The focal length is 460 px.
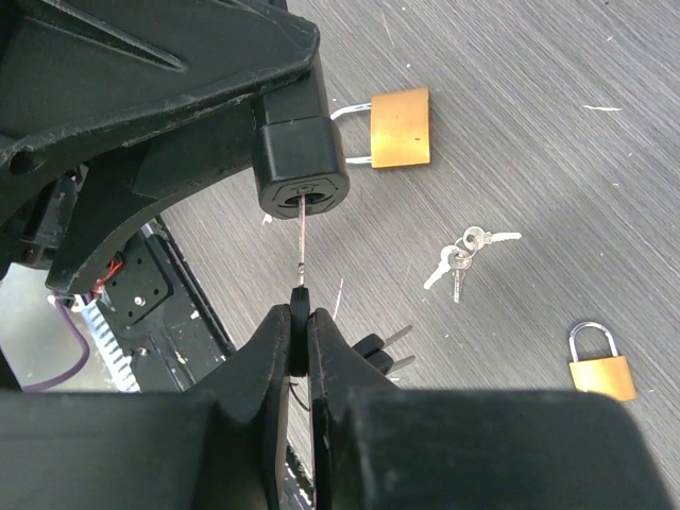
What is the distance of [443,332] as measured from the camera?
387 millimetres

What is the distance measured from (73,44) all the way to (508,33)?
37.6 centimetres

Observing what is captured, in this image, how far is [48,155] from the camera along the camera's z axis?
0.108 metres

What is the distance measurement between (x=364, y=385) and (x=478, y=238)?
32.0 cm

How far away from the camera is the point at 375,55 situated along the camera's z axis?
428 mm

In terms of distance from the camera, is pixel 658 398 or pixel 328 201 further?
pixel 658 398

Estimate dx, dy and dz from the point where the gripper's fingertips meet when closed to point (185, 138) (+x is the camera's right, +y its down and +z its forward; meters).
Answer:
(-0.046, -0.065, 0.025)

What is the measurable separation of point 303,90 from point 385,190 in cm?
29.1

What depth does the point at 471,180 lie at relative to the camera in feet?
1.289

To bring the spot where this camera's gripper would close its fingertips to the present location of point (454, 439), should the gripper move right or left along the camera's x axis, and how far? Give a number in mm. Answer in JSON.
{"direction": "right", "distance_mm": 22}

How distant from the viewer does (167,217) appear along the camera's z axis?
0.478 meters

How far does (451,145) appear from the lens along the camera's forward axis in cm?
40.0

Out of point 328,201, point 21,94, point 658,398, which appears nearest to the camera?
point 21,94

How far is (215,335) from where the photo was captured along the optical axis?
448 mm

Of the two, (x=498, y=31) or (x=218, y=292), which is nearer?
(x=498, y=31)

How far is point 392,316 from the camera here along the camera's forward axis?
0.400m

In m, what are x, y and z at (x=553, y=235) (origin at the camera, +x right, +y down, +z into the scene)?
(0.166, -0.015, 0.371)

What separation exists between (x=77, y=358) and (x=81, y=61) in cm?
47.3

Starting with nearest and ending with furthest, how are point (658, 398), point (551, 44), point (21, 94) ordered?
point (21, 94), point (658, 398), point (551, 44)

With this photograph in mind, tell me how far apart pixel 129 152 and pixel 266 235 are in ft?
0.891

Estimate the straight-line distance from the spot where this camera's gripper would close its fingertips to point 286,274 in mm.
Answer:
286

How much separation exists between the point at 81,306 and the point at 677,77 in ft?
1.930

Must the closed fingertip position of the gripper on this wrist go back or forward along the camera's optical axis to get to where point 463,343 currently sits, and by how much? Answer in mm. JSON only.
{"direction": "forward", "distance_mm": 233}

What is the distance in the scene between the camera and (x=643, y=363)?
0.345 m

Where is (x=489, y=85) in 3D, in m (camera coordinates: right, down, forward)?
(0.125, -0.142, 0.397)

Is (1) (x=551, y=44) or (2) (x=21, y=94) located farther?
(1) (x=551, y=44)

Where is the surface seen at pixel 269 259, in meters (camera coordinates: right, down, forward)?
(-0.068, 0.005, 0.439)
